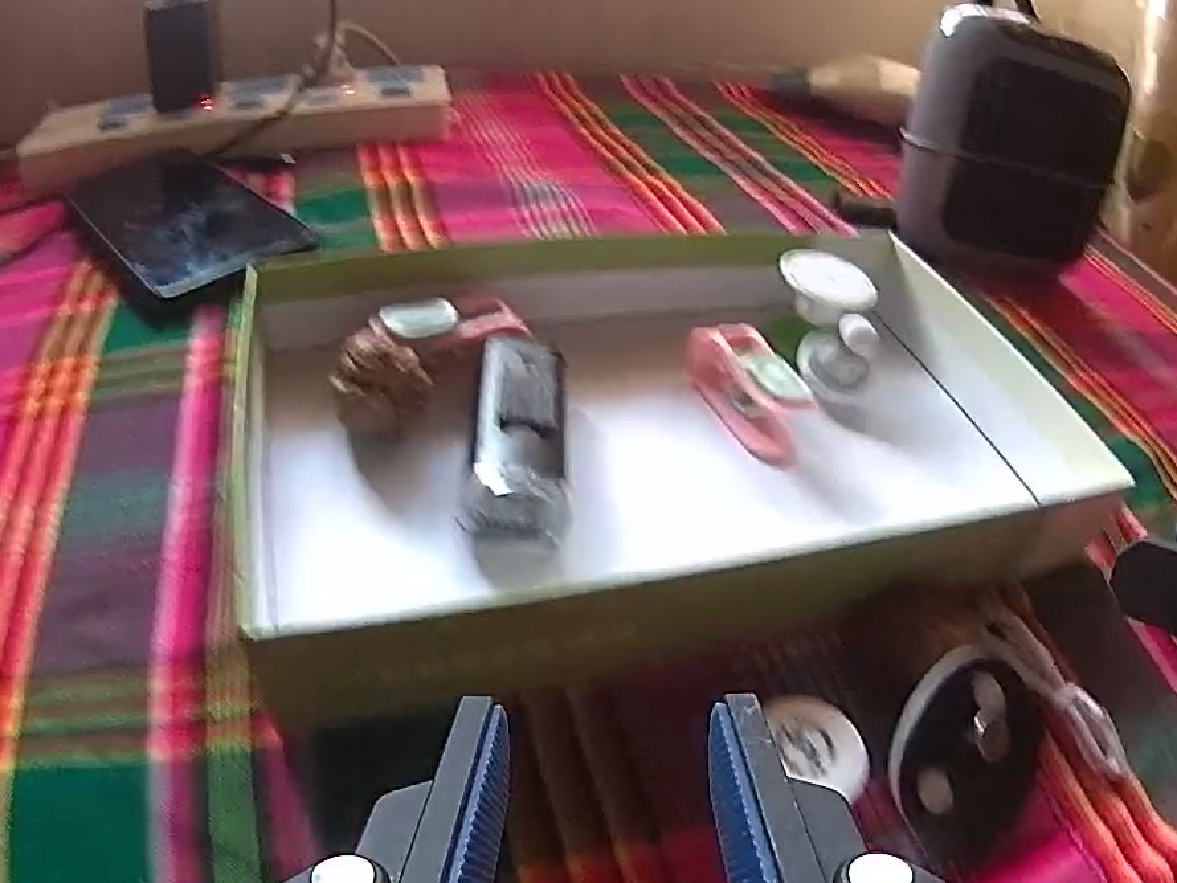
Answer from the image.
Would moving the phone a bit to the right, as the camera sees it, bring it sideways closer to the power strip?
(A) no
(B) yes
B
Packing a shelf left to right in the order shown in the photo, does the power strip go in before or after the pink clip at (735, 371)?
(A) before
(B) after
A
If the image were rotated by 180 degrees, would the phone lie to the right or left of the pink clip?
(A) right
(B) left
A
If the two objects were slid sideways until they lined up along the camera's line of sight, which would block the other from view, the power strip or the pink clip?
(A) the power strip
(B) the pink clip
B
